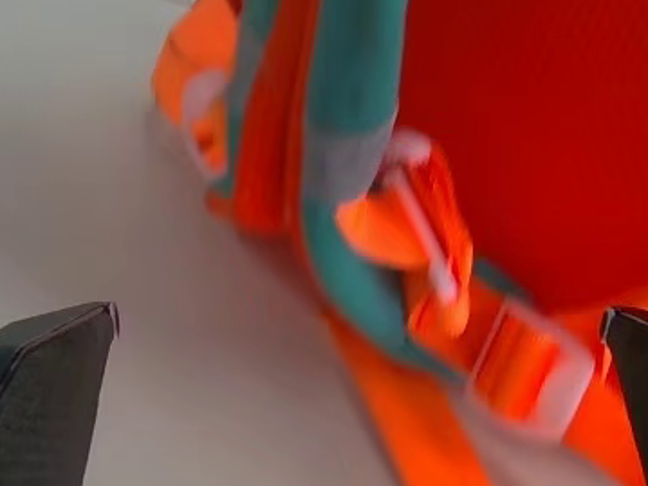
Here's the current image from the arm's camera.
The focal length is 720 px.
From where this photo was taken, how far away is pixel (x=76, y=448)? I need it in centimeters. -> 8.5 centimeters
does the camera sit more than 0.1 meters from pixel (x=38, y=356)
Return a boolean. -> False
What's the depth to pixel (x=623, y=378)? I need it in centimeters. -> 9.8 centimeters
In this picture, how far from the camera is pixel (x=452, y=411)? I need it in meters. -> 0.185 meters
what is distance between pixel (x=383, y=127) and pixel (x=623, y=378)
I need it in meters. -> 0.065 meters
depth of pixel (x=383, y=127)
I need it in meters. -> 0.138 meters
